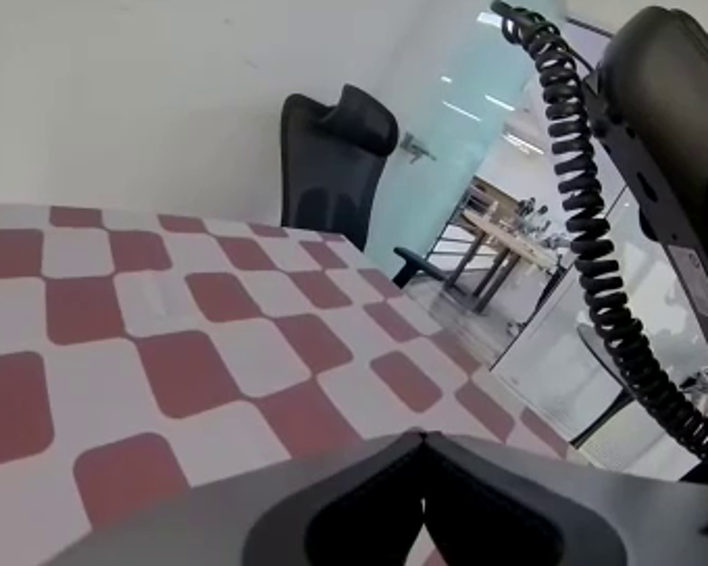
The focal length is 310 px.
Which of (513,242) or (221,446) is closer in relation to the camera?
(221,446)

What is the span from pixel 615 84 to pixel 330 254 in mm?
498

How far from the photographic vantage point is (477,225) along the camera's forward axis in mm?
2684

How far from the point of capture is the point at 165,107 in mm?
756

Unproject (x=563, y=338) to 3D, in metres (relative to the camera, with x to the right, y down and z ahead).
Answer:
(1.298, 0.359, 1.681)

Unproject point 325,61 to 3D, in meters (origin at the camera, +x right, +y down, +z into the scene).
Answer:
(-0.119, -0.736, 0.936)

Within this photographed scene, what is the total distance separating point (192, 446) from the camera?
19.8 cm

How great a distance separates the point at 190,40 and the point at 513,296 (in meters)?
3.25

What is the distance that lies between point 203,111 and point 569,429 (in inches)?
101.44

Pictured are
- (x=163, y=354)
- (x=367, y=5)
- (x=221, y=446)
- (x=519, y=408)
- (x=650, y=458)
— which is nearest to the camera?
(x=221, y=446)

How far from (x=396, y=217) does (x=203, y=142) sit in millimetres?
1086

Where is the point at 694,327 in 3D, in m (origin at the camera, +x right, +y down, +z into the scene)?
(1.974, 0.282, 1.187)

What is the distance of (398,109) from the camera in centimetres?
123.7

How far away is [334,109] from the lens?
2.924 ft

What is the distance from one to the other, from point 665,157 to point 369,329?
14.42 inches

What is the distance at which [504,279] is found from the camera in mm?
2825

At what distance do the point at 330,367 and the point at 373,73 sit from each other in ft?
3.78

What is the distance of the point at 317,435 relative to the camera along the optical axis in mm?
246

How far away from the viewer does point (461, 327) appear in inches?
99.59

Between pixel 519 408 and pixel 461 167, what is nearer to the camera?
pixel 519 408

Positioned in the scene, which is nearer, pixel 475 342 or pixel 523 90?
pixel 523 90

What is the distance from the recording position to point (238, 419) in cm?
23.2

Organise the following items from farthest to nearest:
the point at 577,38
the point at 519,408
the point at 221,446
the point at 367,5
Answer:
the point at 577,38 > the point at 367,5 > the point at 519,408 > the point at 221,446
